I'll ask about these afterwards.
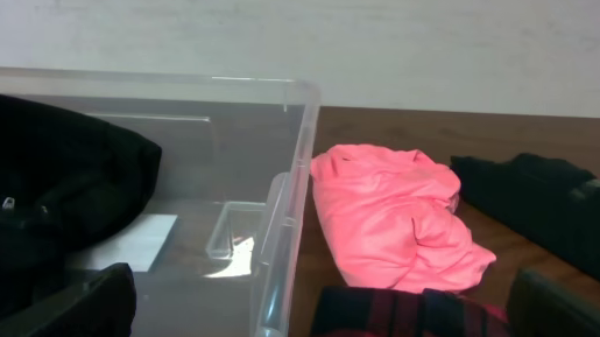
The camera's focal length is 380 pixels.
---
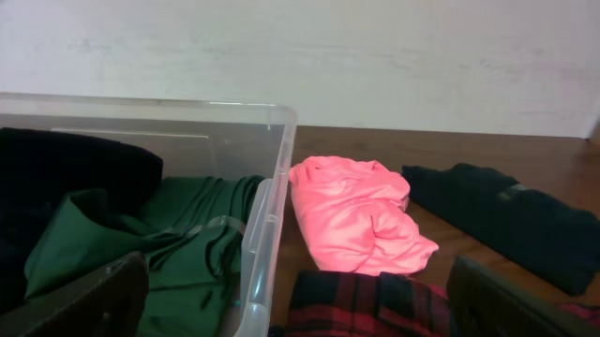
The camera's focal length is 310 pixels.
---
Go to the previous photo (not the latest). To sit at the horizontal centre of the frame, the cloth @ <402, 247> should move left.
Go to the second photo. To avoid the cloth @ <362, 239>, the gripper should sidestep left.
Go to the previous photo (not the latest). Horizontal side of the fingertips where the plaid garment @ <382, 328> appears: right
